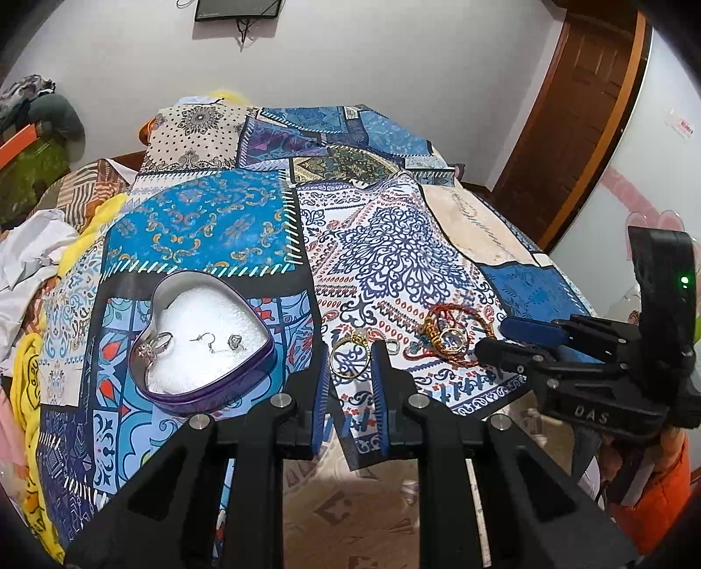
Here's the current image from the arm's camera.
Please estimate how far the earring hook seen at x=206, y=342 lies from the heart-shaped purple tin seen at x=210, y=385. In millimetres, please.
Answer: 39 millimetres
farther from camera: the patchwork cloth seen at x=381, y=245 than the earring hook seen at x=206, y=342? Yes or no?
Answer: yes
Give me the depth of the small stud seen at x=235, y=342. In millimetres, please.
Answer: 163 millimetres
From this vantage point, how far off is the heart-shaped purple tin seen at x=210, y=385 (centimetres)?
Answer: 13 centimetres
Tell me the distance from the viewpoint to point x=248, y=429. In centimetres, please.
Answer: 6 centimetres
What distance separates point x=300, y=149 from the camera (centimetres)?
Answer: 59 centimetres
